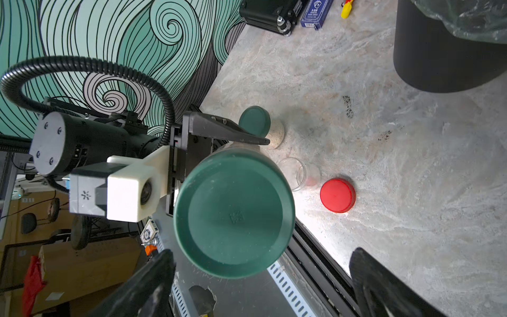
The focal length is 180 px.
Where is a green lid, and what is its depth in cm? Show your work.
Pixel: (235, 211)
Edges: (195, 167), (274, 262)
Span in pixels = sqrt((274 - 195)**2 + (262 - 167)**2) = 124 px
True span ~ 7.7 cm
Depth = focal length * true span / span in pixels = 180 * 7.7 / 124 = 11.2 cm
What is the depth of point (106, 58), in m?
0.501
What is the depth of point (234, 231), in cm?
11.1
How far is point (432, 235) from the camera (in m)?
0.313
